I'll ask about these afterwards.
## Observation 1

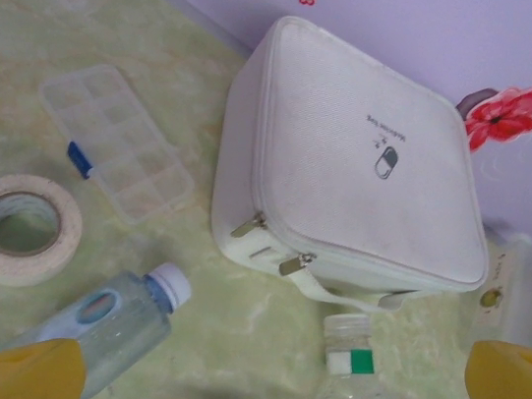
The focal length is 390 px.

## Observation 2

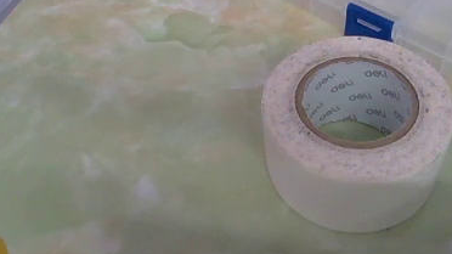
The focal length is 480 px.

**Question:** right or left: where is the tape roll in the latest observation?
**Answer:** right

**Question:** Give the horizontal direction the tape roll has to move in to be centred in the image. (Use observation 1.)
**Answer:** right

